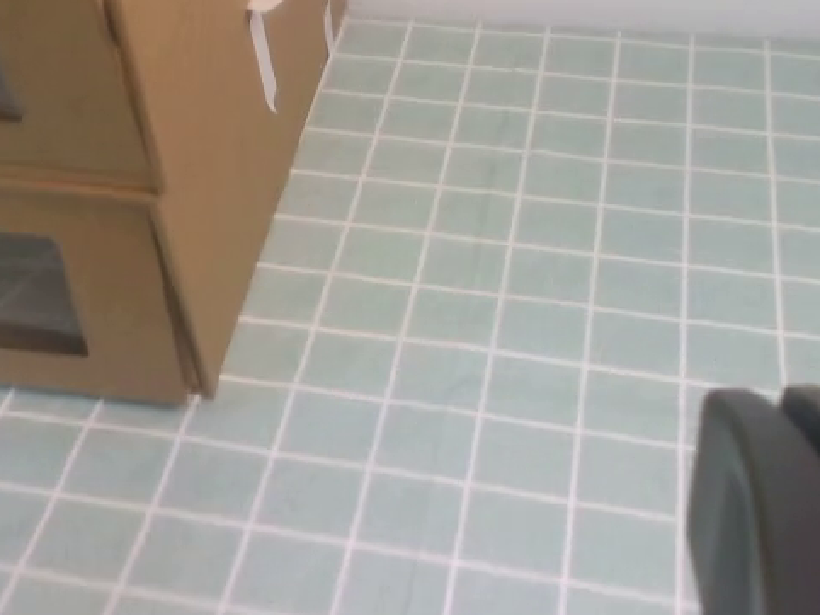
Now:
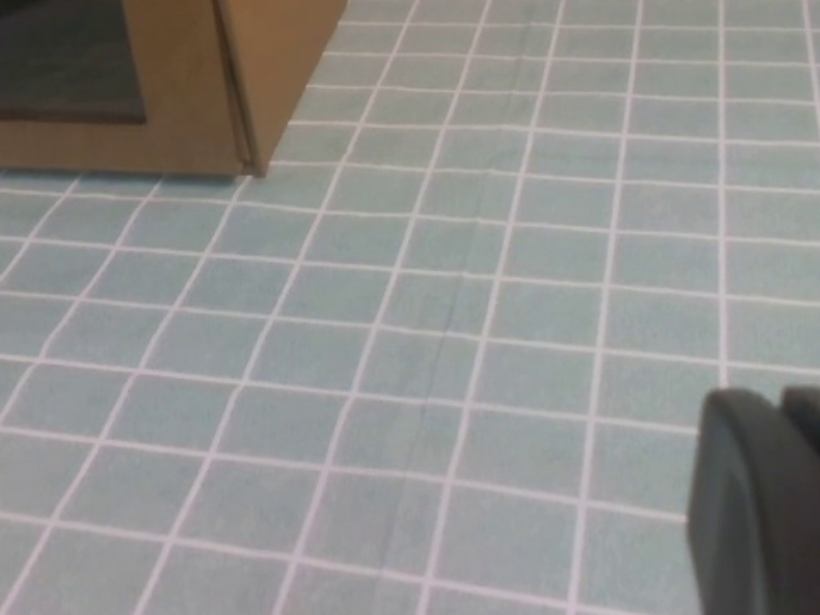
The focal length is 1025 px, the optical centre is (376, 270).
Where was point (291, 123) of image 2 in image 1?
[241, 320]
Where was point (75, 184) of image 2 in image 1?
[11, 398]
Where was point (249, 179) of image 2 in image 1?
[197, 402]
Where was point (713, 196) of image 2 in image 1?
[672, 460]
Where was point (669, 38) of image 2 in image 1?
[632, 223]
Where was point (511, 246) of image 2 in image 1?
[467, 517]
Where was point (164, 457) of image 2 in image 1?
out of view
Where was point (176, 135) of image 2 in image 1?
[119, 363]
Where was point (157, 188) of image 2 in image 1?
[98, 408]
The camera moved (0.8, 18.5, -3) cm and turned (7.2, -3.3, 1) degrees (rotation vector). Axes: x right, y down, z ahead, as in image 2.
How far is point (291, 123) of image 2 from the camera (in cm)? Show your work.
Same point in image 1: (241, 320)
Lens distortion: small
Corrected for the turn = (241, 320) rotated by (-7.2, 3.3, -1) degrees = (301, 452)
Disparity in y = 452 - 123 = 329 px
Pixels from centre = 452 - 270 = 182 px
Depth = (focal length × move down - pixels from centre × move ahead) / disparity = (1025 × 18.5 - 182 × (-3)) / 329 = (18962.5 - (-546)) / 329 = 19508.5 / 329 = 59.3 cm
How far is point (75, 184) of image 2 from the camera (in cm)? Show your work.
Same point in image 1: (11, 398)
Lens distortion: small
Corrected for the turn = (11, 398) rotated by (-7.2, 3.3, -1) degrees = (72, 534)
Disparity in y = 534 - 184 = 350 px
Pixels from centre = 534 - 270 = 264 px
Depth = (focal length × move down - pixels from centre × move ahead) / disparity = (1025 × 18.5 - 264 × (-3)) / 350 = (18962.5 - (-792)) / 350 = 19754.5 / 350 = 56.4 cm
